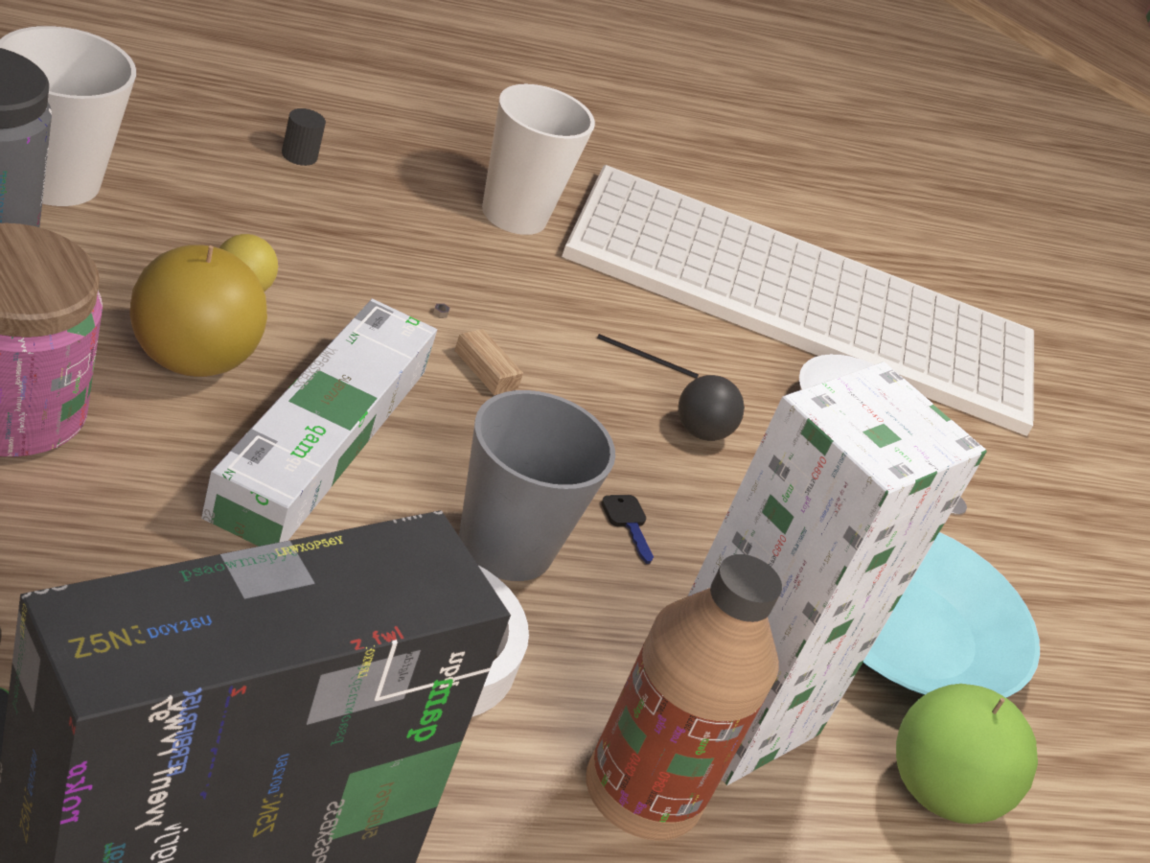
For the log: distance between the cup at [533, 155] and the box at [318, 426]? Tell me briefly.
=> Looks like 31.7 cm.
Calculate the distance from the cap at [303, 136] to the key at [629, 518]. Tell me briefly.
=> Close to 38.8 cm.
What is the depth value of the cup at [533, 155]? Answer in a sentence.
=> I'd estimate 116.1 cm.
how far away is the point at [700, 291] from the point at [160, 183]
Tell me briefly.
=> Best guess: 38.2 cm.
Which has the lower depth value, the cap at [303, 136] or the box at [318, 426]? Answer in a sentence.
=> The box sits closer.
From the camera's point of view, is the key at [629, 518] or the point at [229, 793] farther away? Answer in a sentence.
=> The key at [629, 518] is further.
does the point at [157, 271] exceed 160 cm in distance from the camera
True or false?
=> false
